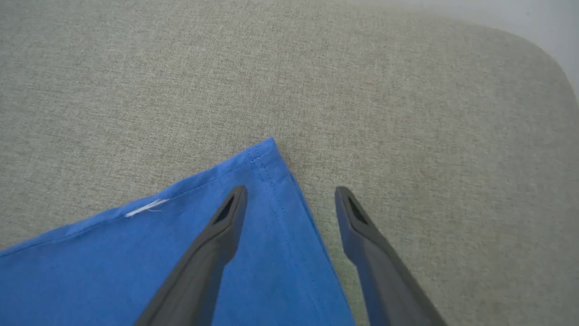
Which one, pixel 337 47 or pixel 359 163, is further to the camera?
pixel 337 47

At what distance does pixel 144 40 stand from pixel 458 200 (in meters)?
0.263

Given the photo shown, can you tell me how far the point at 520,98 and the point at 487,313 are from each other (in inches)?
6.99

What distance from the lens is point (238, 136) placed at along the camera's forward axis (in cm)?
15.8

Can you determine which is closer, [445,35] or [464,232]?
[464,232]

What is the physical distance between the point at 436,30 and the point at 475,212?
0.540 ft

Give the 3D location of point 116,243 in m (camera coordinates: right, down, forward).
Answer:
(-0.099, 0.046, 0.129)

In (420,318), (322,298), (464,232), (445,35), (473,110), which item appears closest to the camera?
(420,318)

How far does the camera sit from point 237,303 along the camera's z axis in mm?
123

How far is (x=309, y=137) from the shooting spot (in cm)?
16.1

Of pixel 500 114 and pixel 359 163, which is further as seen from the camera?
pixel 500 114

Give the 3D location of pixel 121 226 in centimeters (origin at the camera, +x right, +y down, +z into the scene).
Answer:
(-9.8, 3.7, 13.3)

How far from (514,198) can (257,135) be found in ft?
0.628

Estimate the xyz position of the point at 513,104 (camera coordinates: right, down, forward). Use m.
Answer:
(0.190, -0.049, 0.188)

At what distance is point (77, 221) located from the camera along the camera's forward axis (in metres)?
0.135

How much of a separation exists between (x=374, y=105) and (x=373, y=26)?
0.271ft

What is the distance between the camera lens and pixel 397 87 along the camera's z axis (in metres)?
0.181

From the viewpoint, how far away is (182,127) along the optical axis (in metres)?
0.157

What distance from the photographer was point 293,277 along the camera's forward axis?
0.129 metres

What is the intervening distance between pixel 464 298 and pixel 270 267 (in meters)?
0.124

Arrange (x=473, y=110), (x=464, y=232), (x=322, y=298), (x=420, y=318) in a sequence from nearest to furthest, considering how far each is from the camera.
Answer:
1. (x=420, y=318)
2. (x=322, y=298)
3. (x=464, y=232)
4. (x=473, y=110)

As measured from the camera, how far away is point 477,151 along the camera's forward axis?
170 millimetres

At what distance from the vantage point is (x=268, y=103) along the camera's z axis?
0.548 ft
